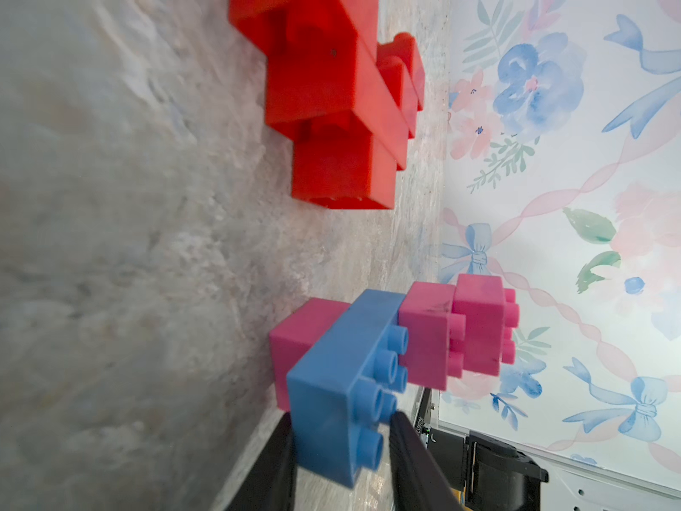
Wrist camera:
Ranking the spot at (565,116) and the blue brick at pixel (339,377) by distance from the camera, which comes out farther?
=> spot at (565,116)
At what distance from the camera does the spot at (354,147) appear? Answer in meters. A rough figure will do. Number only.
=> 0.09
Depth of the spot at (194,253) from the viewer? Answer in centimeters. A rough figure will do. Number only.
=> 7
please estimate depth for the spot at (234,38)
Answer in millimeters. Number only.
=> 74
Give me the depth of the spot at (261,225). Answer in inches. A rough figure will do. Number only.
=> 4
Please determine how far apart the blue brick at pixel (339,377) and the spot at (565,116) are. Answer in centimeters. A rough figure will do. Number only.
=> 63
